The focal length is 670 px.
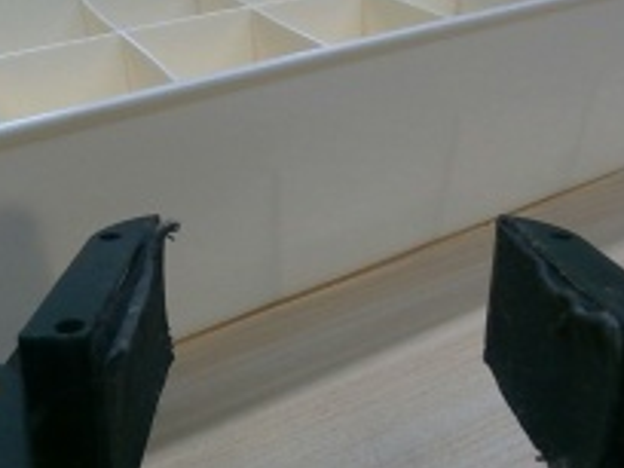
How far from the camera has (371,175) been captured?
0.603 feet

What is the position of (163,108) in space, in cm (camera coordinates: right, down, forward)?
(-3.1, -2.6, 13.8)

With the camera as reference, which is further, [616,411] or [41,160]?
[41,160]

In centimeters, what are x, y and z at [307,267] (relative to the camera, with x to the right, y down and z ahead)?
(-0.2, 1.0, 19.2)

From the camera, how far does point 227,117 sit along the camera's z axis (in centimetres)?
14.8

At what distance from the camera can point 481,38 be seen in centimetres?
17.4

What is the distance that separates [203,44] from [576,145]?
0.495 ft

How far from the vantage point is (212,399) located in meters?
0.166

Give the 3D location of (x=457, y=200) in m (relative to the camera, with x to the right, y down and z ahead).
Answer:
(0.045, -0.011, 0.211)

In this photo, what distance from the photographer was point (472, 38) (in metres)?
0.172

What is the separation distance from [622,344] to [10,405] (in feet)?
0.199

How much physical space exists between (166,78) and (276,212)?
76mm

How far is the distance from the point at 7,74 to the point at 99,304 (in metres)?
0.202

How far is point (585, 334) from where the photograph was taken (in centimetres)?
7.5

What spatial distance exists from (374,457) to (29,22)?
0.245m

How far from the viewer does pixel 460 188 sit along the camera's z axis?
0.683 feet

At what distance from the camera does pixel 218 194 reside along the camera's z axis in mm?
158

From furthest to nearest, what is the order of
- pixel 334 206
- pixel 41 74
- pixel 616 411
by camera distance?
pixel 41 74 → pixel 334 206 → pixel 616 411

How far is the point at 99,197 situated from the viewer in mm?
142

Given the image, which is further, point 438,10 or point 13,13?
point 438,10

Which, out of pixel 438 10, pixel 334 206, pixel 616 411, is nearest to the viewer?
pixel 616 411

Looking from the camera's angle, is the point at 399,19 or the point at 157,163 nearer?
the point at 157,163

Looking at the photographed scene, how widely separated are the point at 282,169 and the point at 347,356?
53 millimetres
